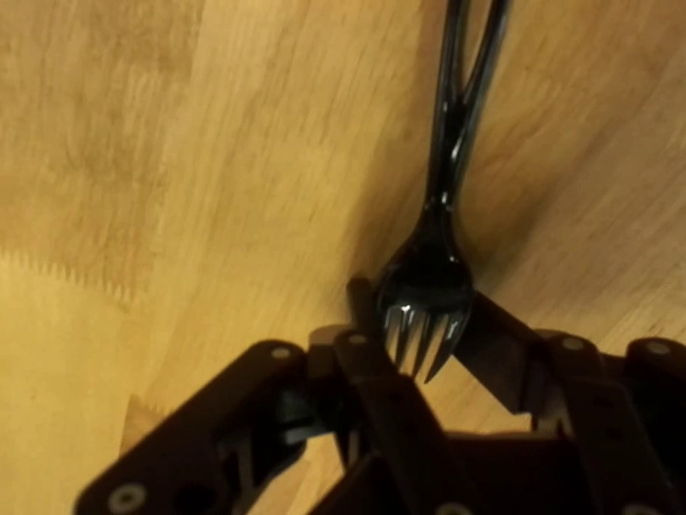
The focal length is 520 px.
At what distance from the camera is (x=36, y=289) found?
0.177 metres

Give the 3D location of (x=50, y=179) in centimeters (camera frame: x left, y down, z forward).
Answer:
(8.9, -2.4, 15.7)

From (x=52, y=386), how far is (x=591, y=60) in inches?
8.33

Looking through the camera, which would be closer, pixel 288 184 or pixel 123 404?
pixel 288 184

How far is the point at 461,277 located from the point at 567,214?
0.035 metres

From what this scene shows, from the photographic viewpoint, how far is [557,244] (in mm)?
156

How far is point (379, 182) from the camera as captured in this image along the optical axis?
5.92 inches

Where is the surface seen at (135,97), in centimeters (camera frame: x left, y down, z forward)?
(5.7, -4.4, 14.3)

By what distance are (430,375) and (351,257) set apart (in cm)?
4.6

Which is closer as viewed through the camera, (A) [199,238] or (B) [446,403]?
(A) [199,238]

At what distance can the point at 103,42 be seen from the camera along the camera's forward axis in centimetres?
13.6

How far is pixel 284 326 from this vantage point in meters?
0.178

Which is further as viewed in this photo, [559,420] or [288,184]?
[288,184]

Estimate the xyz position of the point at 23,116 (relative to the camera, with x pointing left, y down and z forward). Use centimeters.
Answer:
(9.2, -4.1, 14.8)

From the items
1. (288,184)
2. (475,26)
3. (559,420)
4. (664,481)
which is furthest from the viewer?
(288,184)

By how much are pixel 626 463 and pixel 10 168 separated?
0.172 meters

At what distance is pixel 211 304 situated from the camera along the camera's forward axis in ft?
0.574

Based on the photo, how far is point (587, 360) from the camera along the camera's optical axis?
0.118 metres

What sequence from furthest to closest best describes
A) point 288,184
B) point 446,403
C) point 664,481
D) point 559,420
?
point 446,403, point 288,184, point 559,420, point 664,481

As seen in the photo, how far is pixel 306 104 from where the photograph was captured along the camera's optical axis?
5.55 inches

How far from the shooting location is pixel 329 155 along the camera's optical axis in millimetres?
147

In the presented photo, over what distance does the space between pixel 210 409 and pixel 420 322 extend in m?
0.074

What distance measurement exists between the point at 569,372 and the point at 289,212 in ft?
0.284
